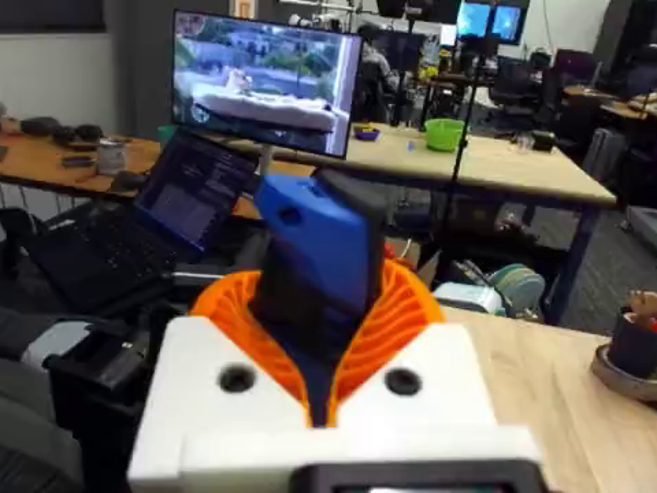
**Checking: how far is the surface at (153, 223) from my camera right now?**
1.02 m

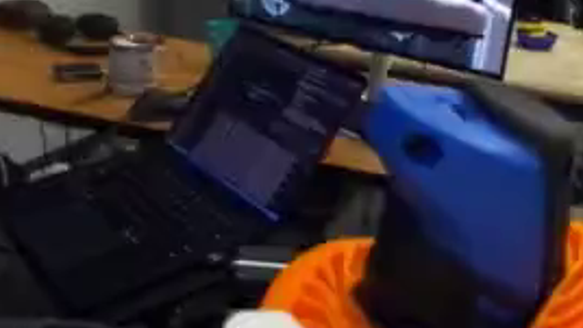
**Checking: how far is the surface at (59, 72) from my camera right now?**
1.91 m

